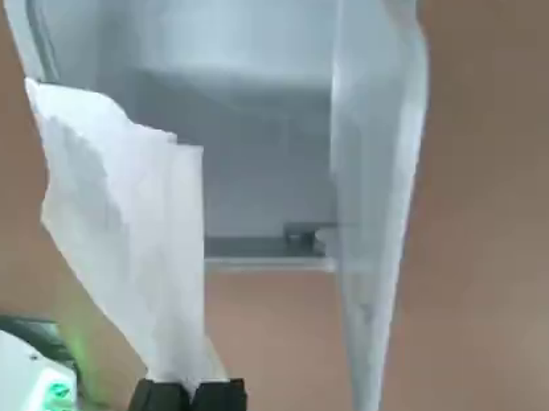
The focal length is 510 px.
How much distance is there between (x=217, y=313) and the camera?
0.447 m

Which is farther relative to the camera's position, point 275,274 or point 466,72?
point 275,274

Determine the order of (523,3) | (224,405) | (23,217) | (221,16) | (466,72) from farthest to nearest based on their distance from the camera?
(23,217) > (466,72) > (523,3) > (221,16) > (224,405)

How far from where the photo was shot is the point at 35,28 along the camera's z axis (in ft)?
0.651

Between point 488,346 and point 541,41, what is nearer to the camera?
point 541,41

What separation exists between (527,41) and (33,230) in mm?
369

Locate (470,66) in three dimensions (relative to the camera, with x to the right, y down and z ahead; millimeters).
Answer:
(114, -81, 319)

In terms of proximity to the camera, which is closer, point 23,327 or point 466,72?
point 466,72

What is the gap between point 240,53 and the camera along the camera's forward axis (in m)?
0.271

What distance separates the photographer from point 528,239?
0.388 m

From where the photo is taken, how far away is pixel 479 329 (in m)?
0.441

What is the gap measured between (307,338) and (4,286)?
28.1cm

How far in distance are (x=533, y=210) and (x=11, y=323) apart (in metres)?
0.458

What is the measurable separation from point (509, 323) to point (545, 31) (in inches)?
9.34

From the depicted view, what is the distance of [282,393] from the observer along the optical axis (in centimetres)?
50.6

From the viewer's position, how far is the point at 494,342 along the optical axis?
1.476 feet

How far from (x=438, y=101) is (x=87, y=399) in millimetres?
454

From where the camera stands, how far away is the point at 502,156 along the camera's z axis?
351 mm

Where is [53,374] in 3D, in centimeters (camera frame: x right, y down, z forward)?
(-21.6, 16.6, 47.0)

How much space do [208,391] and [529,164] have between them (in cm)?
29.7

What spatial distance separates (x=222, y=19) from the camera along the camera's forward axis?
0.859 ft

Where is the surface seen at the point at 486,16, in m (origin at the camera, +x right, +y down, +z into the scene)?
(0.116, -0.104, 0.304)

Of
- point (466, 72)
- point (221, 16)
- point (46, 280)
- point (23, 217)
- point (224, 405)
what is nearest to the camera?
point (224, 405)
